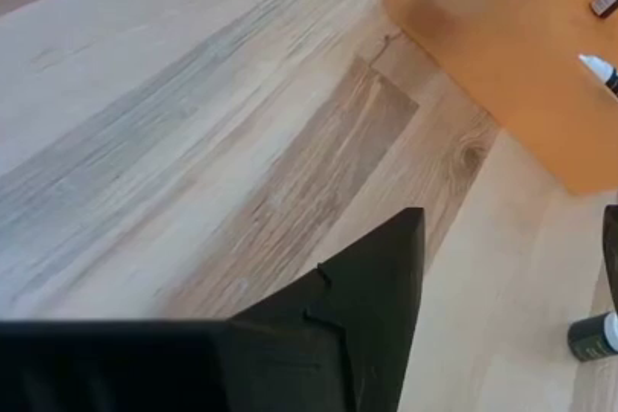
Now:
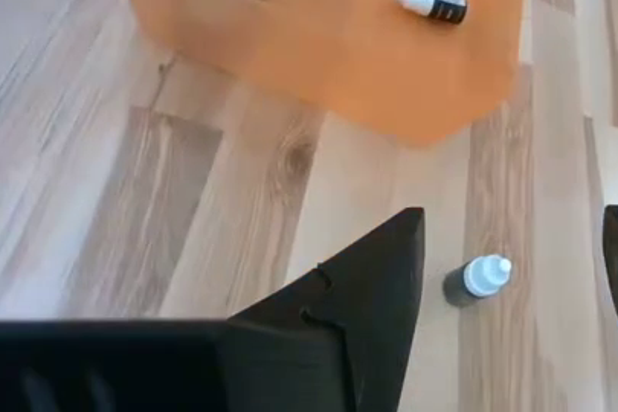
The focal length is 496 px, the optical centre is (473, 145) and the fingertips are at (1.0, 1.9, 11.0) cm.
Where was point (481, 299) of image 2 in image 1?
[606, 357]
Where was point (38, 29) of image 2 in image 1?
out of view
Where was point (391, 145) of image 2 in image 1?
[552, 179]
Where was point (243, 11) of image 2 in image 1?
[494, 0]
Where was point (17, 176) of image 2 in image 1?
[263, 66]
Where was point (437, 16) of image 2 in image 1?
[611, 87]
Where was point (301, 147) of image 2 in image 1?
[476, 148]
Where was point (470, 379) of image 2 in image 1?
out of view
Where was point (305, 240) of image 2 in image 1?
[458, 228]
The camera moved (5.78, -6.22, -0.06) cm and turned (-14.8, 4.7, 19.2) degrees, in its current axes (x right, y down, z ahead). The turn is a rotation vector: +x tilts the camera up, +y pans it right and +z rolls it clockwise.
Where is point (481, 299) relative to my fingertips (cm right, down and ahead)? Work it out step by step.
In image 1: (606, 357)
Lens distortion: small
Without the rotation = (606, 357) rotated by (14.8, -4.7, -19.2) degrees = (594, 174)
Disparity in y = 174 − 299 = -125 px
Pixels from centre = 174 − 145 = 29 px
Depth = (focal length × move down − pixels from centre × move ahead) ÷ disparity = (496 × (-6.22) − 29 × (-0.06)) ÷ (-125) = (-3085.12 − (-1.74)) ÷ (-125) = -3083.38 ÷ (-125) = 24.7 cm
Right of the camera = (x − centre x) × depth ÷ focal length = (481 − 473) × 24.7 ÷ 496 = 0.4 cm
Down from the camera = (y − centre y) × depth ÷ focal length = (299 − 145) × 24.7 ÷ 496 = 7.7 cm
Offset = (right, down, depth) − fingertips = (0.4, 7.7, 24.7) − (1.0, 1.9, 11.0) = (-0.6, 5.8, 13.7) cm
Is that point where the fingertips would close? no
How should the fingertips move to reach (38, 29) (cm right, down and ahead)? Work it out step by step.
In image 1: out of view, so can't triangulate
Estimated depth ≈ 21.9 cm
Right of the camera ≈ -19.5 cm
Down from the camera ≈ -5.2 cm
Offset = (right, down, depth) − fingertips = (-19.5, -5.2, 21.9) − (1.0, 1.9, 11.0) = (-20.5, -7.1, 10.9) cm
Is that point where the fingertips would close? no
